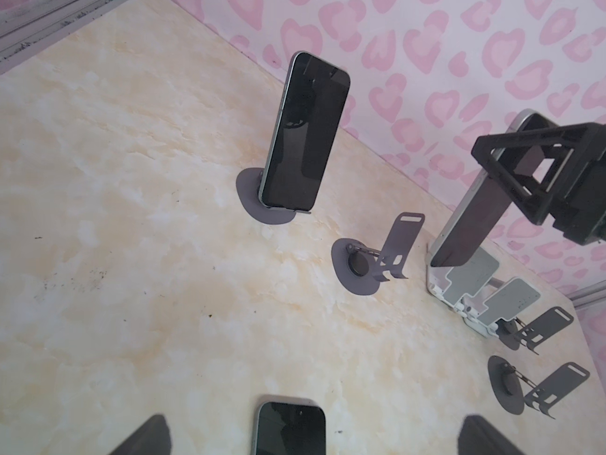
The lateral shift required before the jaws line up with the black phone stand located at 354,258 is 56 mm to the right.
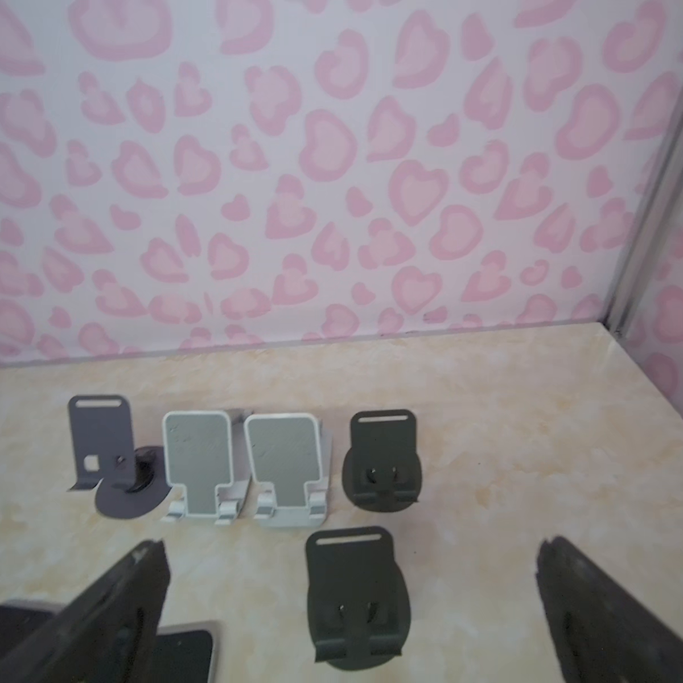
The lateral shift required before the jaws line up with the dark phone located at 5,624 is 282 mm to the left.
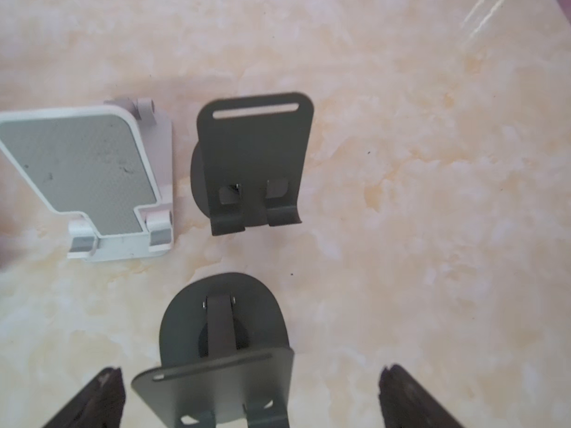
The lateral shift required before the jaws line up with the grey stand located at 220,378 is 11 mm to the left.
